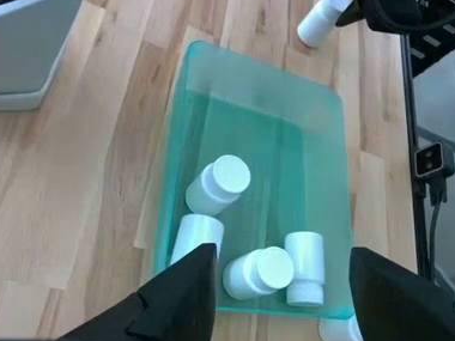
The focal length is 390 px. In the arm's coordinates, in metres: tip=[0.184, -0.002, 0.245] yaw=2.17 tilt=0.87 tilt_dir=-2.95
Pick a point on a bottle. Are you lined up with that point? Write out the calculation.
Bottle: at (218, 186)
Spot straight below the gripper: (137, 339)
Error right in the picture ≈ 0.042 m
Error up in the picture ≈ 0.120 m
Picture right, in the arm's axes = (cos(yaw), sin(yaw)) = (cos(2.17), sin(2.17)) = (-0.564, 0.826)
Picture up, in the arm's axes = (-sin(yaw), cos(yaw)) = (-0.826, -0.564)
Move = error right × picture right + error up × picture up = 0.042 × (-0.564, 0.826) + 0.120 × (-0.826, -0.564) = (-0.123, -0.033) m
Goal = tip + move = (0.184, -0.002) + (-0.123, -0.033) = (0.061, -0.035) m
Length of the move = √((-0.123)² + (-0.033)²) = 0.127 m
Lined up (within 0.02 m)? 0.127 ≥ 0.02, so no
